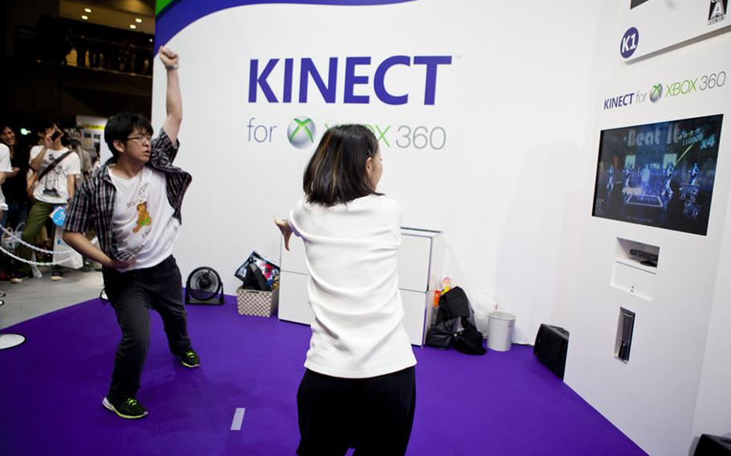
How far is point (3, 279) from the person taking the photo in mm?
5028

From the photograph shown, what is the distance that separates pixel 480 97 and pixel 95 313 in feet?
13.2

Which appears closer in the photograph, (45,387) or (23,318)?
(45,387)

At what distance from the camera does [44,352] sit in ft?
10.6

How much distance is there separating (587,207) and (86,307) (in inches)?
175

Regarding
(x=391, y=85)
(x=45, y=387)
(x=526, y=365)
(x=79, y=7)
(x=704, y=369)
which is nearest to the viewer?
(x=704, y=369)

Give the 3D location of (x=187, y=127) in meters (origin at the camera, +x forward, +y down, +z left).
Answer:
(5.04, -1.12, 1.98)

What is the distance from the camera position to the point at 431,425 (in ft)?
8.58

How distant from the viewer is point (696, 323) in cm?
222

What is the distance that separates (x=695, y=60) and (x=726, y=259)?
1.06m

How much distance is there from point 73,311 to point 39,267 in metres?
2.00

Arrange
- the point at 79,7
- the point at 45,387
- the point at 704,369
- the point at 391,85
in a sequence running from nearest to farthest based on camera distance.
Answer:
1. the point at 704,369
2. the point at 45,387
3. the point at 391,85
4. the point at 79,7

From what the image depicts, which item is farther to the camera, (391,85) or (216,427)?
(391,85)

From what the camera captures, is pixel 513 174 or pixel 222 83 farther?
pixel 222 83

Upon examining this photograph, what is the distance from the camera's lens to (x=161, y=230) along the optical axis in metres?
2.60

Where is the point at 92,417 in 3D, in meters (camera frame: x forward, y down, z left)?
(2.47, 1.03, 1.49)

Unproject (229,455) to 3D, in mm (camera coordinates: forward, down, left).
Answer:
(2213, 1112, 662)

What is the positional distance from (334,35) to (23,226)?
4.28m

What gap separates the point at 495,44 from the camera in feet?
13.1

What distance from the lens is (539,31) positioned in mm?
3866

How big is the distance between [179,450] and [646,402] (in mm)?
2493

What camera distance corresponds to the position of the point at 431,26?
13.6ft

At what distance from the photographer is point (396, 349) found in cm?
124
